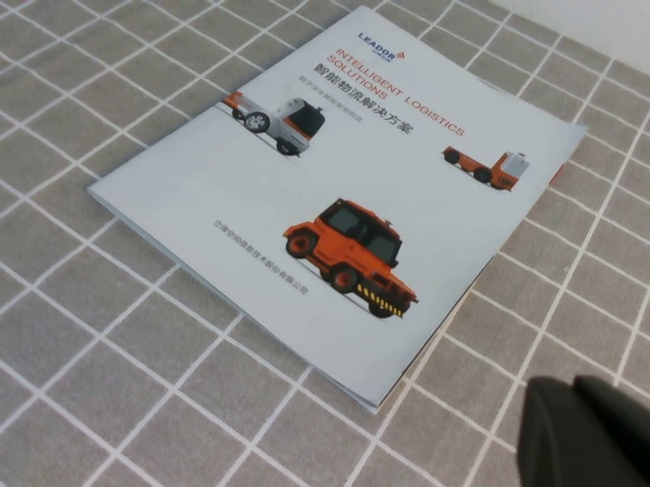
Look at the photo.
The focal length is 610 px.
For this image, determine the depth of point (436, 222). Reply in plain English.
It's about 413 millimetres away.
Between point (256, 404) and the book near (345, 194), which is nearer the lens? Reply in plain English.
That's point (256, 404).
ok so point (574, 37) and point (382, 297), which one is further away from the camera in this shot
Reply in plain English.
Point (574, 37) is further away.
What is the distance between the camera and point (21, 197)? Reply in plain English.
It's 369 millimetres away.
